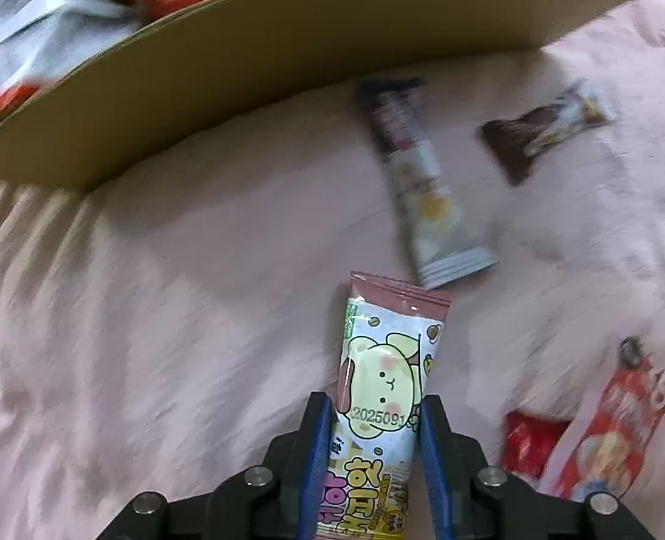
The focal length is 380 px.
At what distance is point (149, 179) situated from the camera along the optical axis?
0.143 metres

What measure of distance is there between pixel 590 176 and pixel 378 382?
13.5 centimetres

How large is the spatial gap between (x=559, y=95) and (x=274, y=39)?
14.2cm

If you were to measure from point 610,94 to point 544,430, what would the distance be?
18.6 centimetres

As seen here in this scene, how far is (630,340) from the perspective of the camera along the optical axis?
0.382ft

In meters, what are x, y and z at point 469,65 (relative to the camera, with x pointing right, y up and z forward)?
(0.063, 0.102, 0.155)

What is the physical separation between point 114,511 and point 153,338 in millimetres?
77

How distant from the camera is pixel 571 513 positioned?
0.181ft

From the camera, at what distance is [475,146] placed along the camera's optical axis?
14.4 centimetres

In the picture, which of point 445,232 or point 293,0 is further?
point 445,232

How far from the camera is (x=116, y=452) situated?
0.379 feet

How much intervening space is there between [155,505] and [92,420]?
83 mm

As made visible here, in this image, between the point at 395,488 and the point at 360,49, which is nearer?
the point at 395,488

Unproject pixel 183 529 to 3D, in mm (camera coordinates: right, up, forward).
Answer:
(-33, -52, 60)

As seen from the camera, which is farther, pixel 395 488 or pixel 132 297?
pixel 132 297

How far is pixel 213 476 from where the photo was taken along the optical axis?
0.113 m

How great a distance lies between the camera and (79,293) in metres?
0.131

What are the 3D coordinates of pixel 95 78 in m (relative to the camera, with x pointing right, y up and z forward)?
(-0.068, 0.055, 0.080)

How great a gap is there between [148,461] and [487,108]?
20.2 centimetres

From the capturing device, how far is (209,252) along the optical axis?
133 mm

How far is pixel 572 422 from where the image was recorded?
0.353 ft
